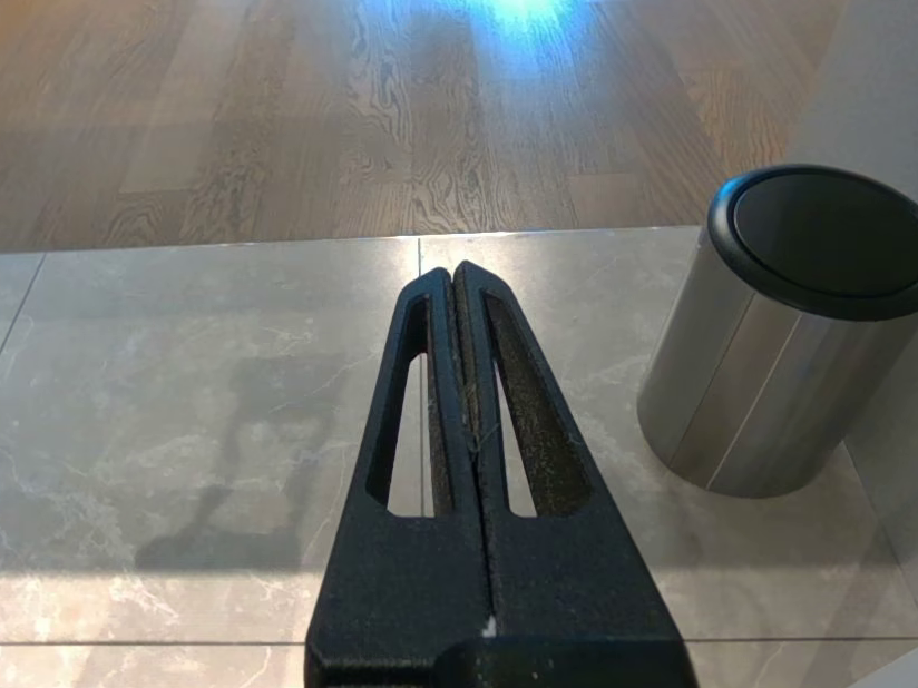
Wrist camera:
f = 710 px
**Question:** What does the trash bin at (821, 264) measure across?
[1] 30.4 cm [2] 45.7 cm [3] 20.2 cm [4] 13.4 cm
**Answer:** 3

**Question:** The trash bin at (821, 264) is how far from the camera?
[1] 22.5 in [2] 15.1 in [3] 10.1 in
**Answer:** 1

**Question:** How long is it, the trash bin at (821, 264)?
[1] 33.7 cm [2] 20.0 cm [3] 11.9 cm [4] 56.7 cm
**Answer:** 1

